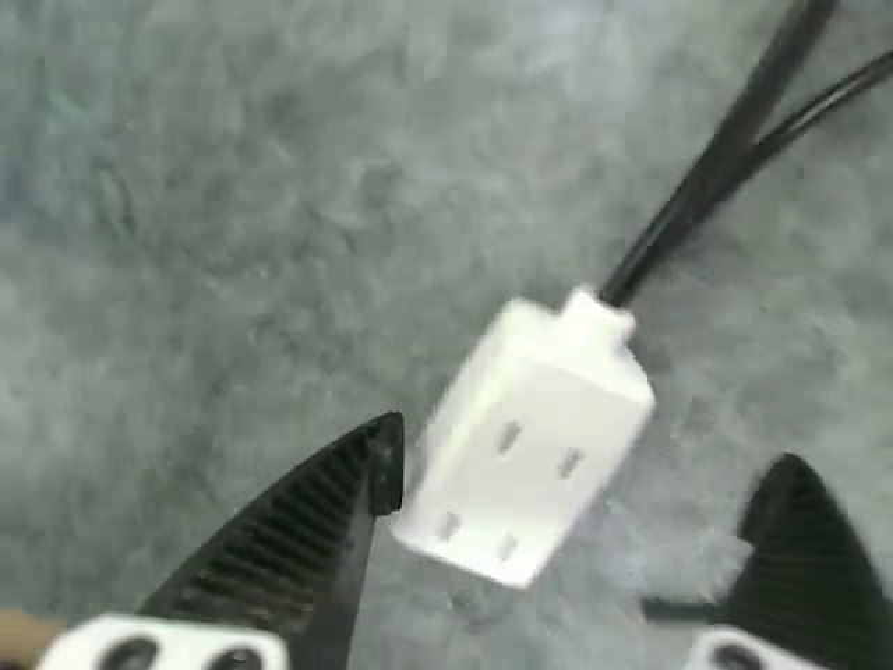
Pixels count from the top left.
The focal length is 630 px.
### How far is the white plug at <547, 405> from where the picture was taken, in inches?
4.0 in

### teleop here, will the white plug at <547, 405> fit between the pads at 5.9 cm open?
yes

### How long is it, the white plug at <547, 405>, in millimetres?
56 mm

